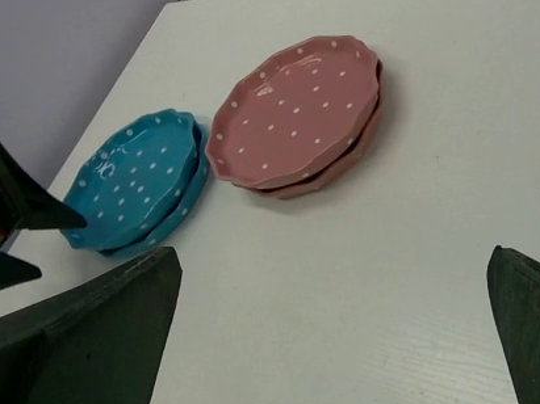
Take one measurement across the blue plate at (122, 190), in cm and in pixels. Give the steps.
Physical size: about 19.2 cm
Edge pixels: (71, 243), (193, 121)
Size in pixels = sqrt((193 - 71)^2 + (243 - 121)^2) = 173 px
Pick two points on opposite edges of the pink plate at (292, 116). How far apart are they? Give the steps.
Physical size: about 19.2 cm
Edge pixels: (217, 177), (373, 52)
Size in pixels = sqrt((373 - 217)^2 + (177 - 52)^2) = 200 px
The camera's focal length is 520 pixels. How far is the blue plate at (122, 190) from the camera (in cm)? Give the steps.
Distance = focal length * physical size / size in pixels = 520 * 19.2 / 173 = 57.7 cm
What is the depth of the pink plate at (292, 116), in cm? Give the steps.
Distance = focal length * physical size / size in pixels = 520 * 19.2 / 200 = 49.9 cm
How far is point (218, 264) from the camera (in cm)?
50.5
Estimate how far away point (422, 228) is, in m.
0.414
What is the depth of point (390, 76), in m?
0.519
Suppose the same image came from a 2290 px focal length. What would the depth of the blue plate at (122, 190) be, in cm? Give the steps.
Distance = focal length * physical size / size in pixels = 2290 * 19.2 / 173 = 254.2 cm
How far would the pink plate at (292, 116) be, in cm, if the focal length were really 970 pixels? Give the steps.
Distance = focal length * physical size / size in pixels = 970 * 19.2 / 200 = 93.1 cm
